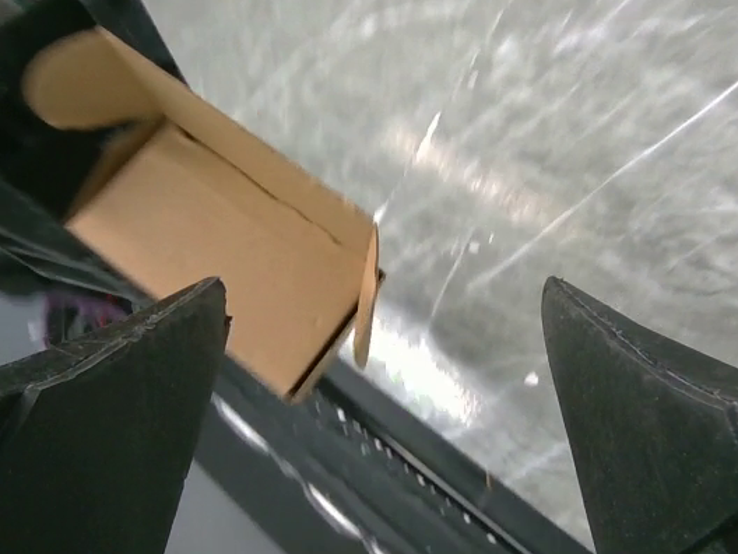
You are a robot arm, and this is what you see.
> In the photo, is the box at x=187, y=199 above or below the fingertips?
Above
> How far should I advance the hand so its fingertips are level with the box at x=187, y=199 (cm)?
6.2 cm
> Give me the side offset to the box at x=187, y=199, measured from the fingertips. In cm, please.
Left: 7.9 cm
